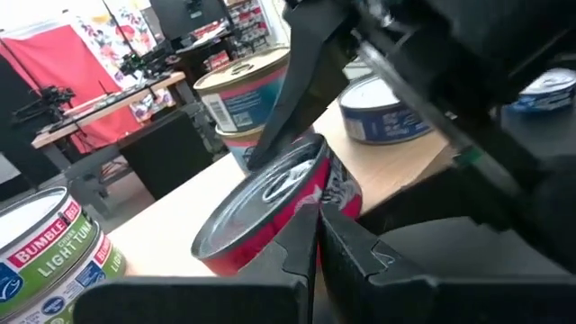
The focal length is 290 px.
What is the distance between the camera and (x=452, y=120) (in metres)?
0.12

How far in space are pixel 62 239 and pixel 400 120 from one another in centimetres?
22.8

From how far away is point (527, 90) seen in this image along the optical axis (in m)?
0.43

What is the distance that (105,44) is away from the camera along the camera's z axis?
3943 millimetres

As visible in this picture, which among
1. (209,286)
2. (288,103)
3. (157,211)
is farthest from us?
(157,211)

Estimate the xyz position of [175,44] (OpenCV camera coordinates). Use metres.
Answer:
(-1.126, -1.171, 2.822)

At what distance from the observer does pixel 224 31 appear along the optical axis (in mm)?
2825

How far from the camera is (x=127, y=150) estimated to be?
7.212 feet

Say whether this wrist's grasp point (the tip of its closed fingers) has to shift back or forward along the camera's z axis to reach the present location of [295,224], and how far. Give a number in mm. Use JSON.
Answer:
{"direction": "back", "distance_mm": 25}

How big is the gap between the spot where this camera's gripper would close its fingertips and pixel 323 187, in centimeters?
2.0

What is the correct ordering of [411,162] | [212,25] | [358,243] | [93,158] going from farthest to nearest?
[212,25] → [93,158] → [411,162] → [358,243]

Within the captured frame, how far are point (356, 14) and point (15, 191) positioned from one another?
4921 mm

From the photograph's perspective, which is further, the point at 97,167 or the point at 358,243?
the point at 97,167

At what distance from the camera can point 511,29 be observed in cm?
9.3

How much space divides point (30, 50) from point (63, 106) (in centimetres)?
135.8

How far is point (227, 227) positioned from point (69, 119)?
274.6cm

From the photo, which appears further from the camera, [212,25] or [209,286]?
[212,25]

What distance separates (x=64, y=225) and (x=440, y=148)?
242 mm

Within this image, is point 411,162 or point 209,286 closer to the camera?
point 209,286

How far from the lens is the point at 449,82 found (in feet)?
0.36

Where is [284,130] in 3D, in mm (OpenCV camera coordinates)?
(-3, -17, 146)

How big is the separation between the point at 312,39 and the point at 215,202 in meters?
0.16

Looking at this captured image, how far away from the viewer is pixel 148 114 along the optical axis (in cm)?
415.3

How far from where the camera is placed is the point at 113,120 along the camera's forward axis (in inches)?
141.79

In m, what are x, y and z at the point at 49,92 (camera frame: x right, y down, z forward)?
(-1.961, -0.591, 2.348)

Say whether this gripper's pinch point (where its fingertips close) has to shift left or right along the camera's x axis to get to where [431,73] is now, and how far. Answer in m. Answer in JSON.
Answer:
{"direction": "right", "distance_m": 0.043}

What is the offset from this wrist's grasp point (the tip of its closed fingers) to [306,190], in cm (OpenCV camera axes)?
(-0.3, -0.8, 1.3)
